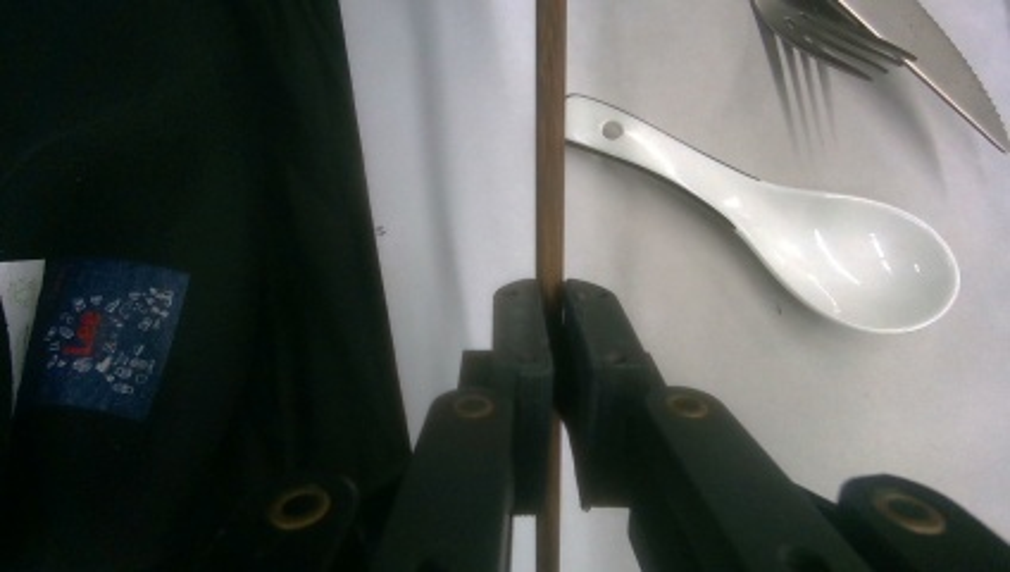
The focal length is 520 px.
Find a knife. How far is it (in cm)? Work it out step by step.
Pixel: (965, 94)
Edge pixels: (919, 76), (949, 42)
Span in pixels = sqrt((949 - 919)^2 + (76 - 42)^2) = 45 px
Physical span: about 1.4 cm
Distance from the camera = focal length * physical span / span in pixels = 520 * 1.4 / 45 = 16.2 cm
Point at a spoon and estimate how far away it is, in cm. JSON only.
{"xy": [853, 256], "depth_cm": 17.1}
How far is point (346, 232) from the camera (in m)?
0.173
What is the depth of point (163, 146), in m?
0.167
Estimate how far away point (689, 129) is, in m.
0.176
